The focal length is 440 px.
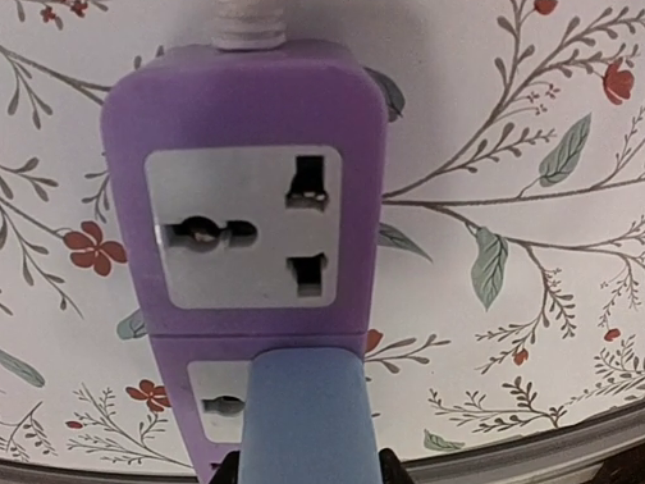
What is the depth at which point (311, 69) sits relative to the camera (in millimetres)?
65

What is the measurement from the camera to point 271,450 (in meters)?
0.073

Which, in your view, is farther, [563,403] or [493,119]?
[563,403]

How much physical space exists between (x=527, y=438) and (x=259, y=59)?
0.216m

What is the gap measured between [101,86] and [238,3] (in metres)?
0.042

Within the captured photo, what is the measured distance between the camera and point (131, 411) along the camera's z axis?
14.9cm

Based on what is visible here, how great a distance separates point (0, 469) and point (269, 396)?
23.7cm

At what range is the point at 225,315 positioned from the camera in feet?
0.288

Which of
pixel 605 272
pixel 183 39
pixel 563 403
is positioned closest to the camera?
pixel 183 39

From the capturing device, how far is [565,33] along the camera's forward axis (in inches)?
3.54

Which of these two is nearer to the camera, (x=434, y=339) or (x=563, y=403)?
(x=434, y=339)

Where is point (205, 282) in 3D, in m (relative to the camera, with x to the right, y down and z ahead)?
(-0.023, 0.008, 0.083)

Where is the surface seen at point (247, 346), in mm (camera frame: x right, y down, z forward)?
(-16, 23, 93)

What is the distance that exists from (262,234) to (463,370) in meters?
0.104

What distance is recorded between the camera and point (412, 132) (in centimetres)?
10.2

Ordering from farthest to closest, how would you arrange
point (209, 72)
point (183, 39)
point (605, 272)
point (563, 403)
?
point (563, 403) → point (605, 272) → point (183, 39) → point (209, 72)

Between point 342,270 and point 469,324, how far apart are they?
0.231 ft

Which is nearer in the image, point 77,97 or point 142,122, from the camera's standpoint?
point 142,122

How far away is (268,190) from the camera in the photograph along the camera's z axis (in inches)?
2.93

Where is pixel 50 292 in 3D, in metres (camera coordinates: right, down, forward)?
(-0.085, 0.016, 0.118)

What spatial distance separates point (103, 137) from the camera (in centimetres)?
6.6

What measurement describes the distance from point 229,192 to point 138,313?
7.1 cm

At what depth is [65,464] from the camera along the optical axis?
0.560 feet
